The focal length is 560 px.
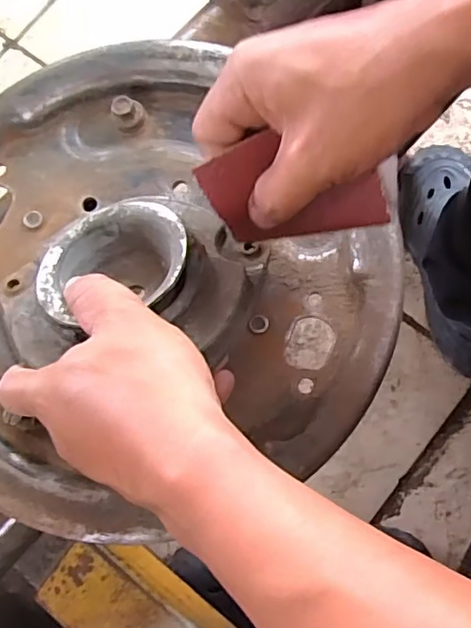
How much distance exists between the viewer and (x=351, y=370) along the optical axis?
0.30 meters

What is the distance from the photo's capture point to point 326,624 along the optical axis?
6.23 inches

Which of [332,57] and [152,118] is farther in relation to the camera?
[152,118]

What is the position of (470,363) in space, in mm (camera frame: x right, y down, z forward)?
(258, 54, 590)

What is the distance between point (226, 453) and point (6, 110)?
28.4cm

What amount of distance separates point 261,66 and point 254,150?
0.128 ft

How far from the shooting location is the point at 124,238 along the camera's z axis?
32.0cm

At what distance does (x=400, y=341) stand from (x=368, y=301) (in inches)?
14.42

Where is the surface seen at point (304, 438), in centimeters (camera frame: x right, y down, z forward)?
(3.8, 6.8, 29.7)

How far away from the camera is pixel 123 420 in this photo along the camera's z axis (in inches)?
8.58

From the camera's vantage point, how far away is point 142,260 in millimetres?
322

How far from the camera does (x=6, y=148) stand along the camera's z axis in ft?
1.24

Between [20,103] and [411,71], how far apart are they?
257 mm

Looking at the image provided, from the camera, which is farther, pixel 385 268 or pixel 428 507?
pixel 428 507

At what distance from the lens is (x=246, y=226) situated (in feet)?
0.96

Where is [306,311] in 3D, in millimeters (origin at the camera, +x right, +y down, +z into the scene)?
(43, -1, 326)

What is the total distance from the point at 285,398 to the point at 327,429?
33 millimetres

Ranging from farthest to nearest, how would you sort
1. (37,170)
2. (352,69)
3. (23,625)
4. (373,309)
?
(23,625) > (37,170) > (373,309) > (352,69)

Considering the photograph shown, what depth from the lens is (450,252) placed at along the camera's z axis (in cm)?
52.1

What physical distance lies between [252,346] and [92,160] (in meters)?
0.16

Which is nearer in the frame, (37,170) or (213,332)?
(213,332)

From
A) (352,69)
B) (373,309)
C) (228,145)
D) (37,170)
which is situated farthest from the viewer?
(37,170)

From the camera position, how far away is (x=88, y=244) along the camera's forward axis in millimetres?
314
